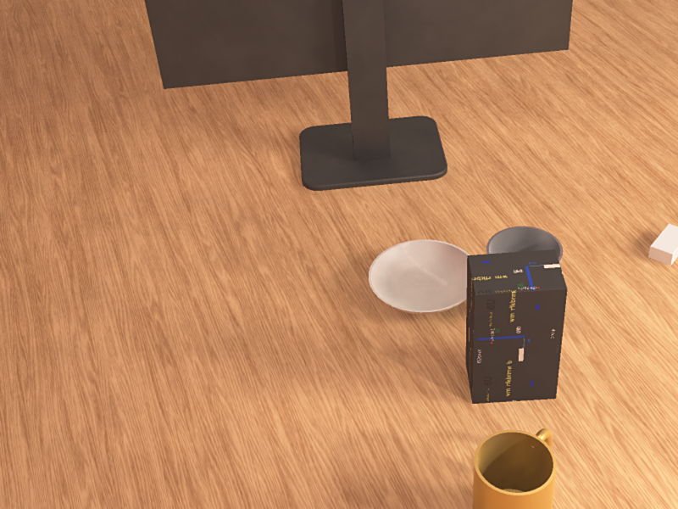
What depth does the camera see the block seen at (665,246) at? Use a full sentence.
Along the camera's viewing axis, the block seen at (665,246) is 1.24 m out.
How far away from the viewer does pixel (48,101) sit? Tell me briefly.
The picture puts pixel (48,101) at a depth of 1.69 m.
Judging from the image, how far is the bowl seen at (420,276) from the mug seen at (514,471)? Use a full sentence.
A string stretched from the bowl seen at (420,276) to the mug seen at (514,471) would measure 0.35 m.
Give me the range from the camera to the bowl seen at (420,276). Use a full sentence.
Seen from the camera, the bowl seen at (420,276) lies at a depth of 1.25 m.
